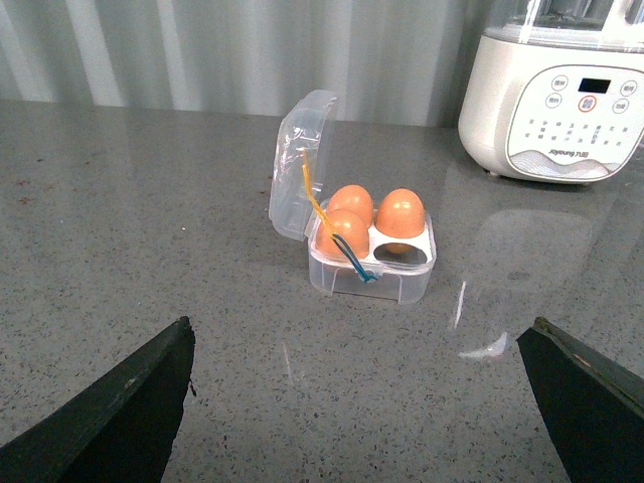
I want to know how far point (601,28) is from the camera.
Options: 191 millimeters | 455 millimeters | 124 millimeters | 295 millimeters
455 millimeters

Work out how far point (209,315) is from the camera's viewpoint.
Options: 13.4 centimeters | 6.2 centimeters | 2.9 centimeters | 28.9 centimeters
28.9 centimeters

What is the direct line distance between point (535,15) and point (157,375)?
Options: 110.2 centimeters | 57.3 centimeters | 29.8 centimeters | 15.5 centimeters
57.3 centimeters

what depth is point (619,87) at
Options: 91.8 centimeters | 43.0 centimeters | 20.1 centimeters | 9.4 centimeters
43.0 centimeters

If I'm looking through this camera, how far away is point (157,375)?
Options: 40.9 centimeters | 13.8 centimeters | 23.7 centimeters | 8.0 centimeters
8.0 centimeters

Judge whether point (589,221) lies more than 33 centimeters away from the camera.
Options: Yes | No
Yes

